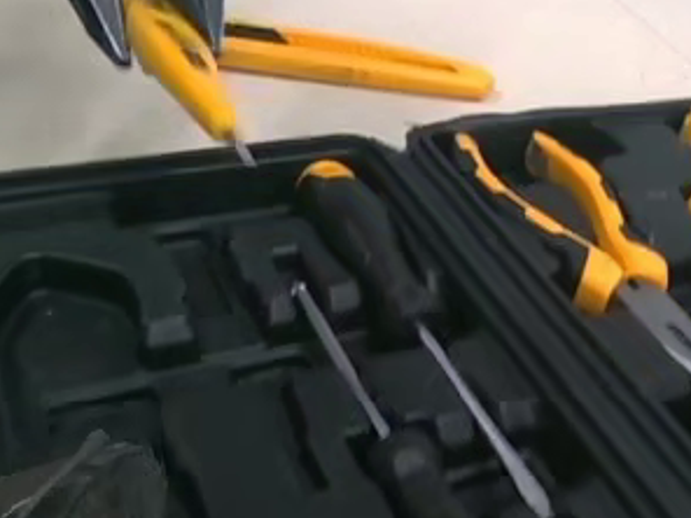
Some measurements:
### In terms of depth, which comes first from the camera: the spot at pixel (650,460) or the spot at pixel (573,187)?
the spot at pixel (650,460)

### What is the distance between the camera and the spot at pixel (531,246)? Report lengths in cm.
29.5 cm

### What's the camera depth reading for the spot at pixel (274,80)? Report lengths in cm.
42.5 cm

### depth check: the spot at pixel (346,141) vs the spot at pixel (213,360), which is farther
the spot at pixel (346,141)

